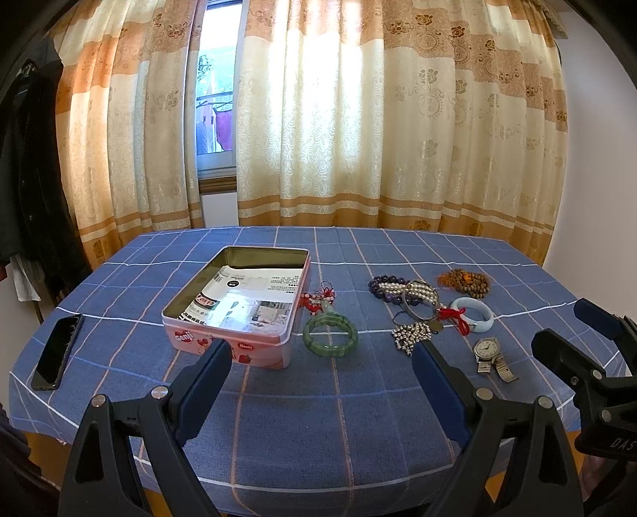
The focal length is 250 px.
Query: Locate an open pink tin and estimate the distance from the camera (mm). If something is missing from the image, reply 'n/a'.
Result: [239, 302], 332 mm
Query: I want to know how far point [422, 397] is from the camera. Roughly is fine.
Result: approx. 202 mm
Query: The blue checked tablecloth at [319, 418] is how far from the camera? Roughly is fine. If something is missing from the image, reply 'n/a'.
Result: approx. 186 mm
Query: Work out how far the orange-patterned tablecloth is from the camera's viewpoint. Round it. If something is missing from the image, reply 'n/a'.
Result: n/a
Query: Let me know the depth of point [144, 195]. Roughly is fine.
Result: approx. 734 mm
